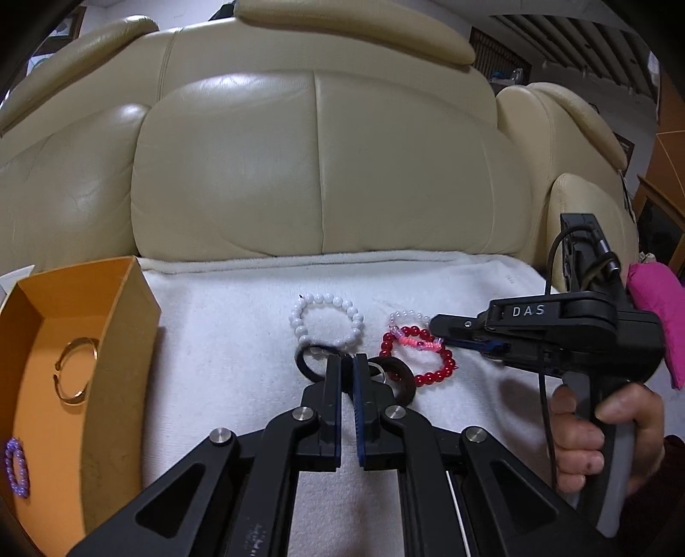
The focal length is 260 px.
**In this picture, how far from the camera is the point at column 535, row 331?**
11.5 cm

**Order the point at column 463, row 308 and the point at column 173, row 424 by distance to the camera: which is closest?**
the point at column 173, row 424

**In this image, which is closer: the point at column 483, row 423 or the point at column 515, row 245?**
the point at column 483, row 423

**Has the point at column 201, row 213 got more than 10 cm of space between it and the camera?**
yes

